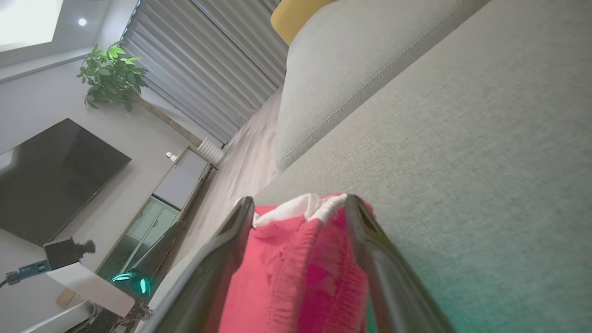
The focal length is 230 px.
| distance from camera to the spot at 154,25 | 3008mm |
| the spot at 444,247–the spot at 245,154 distance | 2459mm |
| the spot at 451,174 camera depth | 143mm |
